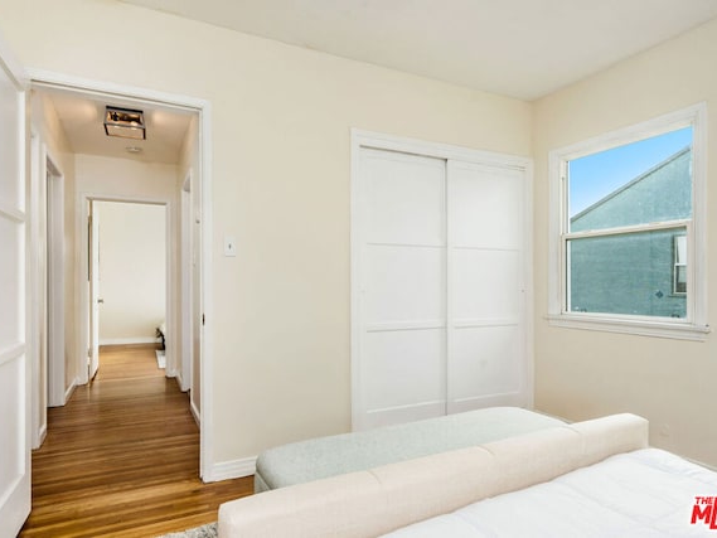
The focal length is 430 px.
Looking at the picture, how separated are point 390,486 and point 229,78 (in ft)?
7.80

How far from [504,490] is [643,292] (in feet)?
7.31

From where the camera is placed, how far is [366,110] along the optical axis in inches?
117

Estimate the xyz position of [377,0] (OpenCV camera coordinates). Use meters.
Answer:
(0.10, -1.44, 2.30)

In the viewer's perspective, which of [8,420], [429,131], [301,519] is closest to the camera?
[301,519]

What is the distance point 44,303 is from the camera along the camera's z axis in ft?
10.6

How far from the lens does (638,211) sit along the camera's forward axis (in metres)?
2.98

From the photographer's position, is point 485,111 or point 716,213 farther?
point 485,111

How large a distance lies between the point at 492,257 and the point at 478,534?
2734 millimetres

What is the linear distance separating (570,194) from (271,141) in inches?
94.3

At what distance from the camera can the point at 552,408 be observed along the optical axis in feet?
11.4

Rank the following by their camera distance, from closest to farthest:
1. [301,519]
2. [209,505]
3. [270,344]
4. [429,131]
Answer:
[301,519], [209,505], [270,344], [429,131]

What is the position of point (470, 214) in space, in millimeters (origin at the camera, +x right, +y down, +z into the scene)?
(894, -434, 3443)

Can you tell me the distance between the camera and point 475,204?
3.46m

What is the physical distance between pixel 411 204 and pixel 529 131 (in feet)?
4.46

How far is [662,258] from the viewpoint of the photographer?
2832mm

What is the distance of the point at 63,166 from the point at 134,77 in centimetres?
225

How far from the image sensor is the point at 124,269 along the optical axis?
7.23 m

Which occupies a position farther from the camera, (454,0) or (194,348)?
(194,348)

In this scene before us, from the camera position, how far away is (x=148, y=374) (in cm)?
510

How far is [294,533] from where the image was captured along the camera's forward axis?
3.37ft

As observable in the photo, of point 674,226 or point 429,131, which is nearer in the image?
point 674,226

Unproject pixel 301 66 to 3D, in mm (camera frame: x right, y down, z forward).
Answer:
(-370, -1315, 2756)
